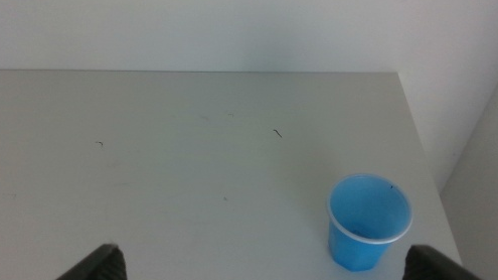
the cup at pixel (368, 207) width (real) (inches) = 2.7
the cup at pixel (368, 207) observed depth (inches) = 17.0
